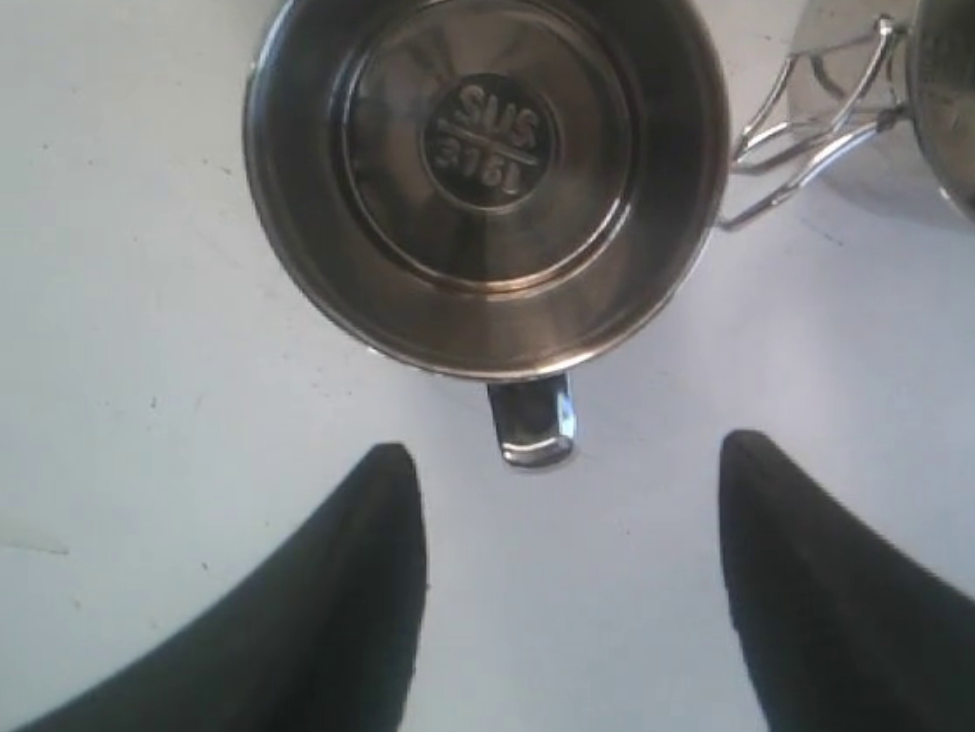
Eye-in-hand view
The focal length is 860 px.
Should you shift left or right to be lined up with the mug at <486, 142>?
Relative to my fingers, the mug at <486, 142> is on my left.
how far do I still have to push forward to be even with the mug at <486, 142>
Along where the gripper points, the separation between its tips and the mug at <486, 142> is 4.7 inches.
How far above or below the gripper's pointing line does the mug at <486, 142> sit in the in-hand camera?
Relative to where the jaws point in the wrist view, the mug at <486, 142> is 1.6 inches up.
